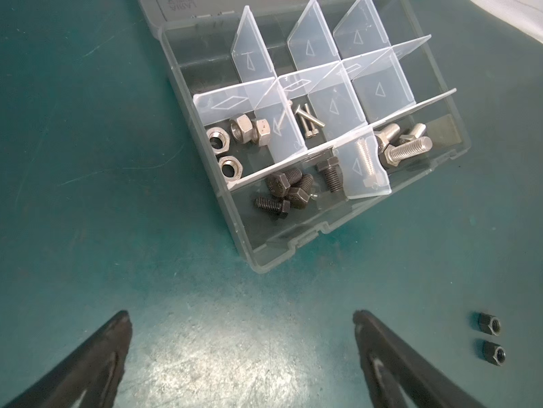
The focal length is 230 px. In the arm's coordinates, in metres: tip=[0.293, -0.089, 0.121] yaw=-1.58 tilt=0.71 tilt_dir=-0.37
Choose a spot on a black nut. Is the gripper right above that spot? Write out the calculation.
Black nut: pixel (493, 350)
Spot straight below the gripper: (202, 285)
Error right in the picture ≈ 0.354 m
Error up in the picture ≈ -0.089 m
Picture right, in the arm's axes = (cos(yaw), sin(yaw)) = (cos(-1.58), sin(-1.58)) = (-0.009, -1.000)
Picture up, in the arm's axes = (-sin(yaw), cos(yaw)) = (1.000, -0.009)
Move = error right × picture right + error up × picture up = 0.354 × (-0.009, -1.000) + (-0.089) × (1.000, -0.009) = (-0.092, -0.353) m
Target = tip + move = (0.293, -0.089) + (-0.092, -0.353) = (0.201, -0.442) m
Distance to move = √((-0.092)² + (-0.353)²) = 0.365 m
Lined up (within 0.02 m)? 0.365 ≥ 0.02, so no
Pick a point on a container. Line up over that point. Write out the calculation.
Container: pixel (339, 75)
Spot straight below the gripper: (202, 285)
Error right in the picture ≈ 0.117 m
Error up in the picture ≈ 0.178 m
Picture right, in the arm's axes = (cos(yaw), sin(yaw)) = (cos(-1.58), sin(-1.58)) = (-0.009, -1.000)
Picture up, in the arm's axes = (-sin(yaw), cos(yaw)) = (1.000, -0.009)
Move = error right × picture right + error up × picture up = 0.117 × (-0.009, -1.000) + 0.178 × (1.000, -0.009) = (0.177, -0.119) m
Target = tip + move = (0.293, -0.089) + (0.177, -0.119) = (0.470, -0.208) m
Distance to move = √(0.177² + (-0.119)²) = 0.213 m
Lined up before the move (within 0.02 m)? 0.213 ≥ 0.02, so no
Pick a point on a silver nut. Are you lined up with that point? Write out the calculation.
Silver nut: pixel (242, 129)
Spot straight below the gripper: (202, 285)
Error right in the picture ≈ 0.029 m
Error up in the picture ≈ 0.128 m
Picture right, in the arm's axes = (cos(yaw), sin(yaw)) = (cos(-1.58), sin(-1.58)) = (-0.009, -1.000)
Picture up, in the arm's axes = (-sin(yaw), cos(yaw)) = (1.000, -0.009)
Move = error right × picture right + error up × picture up = 0.029 × (-0.009, -1.000) + 0.128 × (1.000, -0.009) = (0.128, -0.030) m
Target = tip + move = (0.293, -0.089) + (0.128, -0.030) = (0.421, -0.119) m
Distance to move = √(0.128² + (-0.030)²) = 0.131 m
Lined up (within 0.02 m)? 0.131 ≥ 0.02, so no
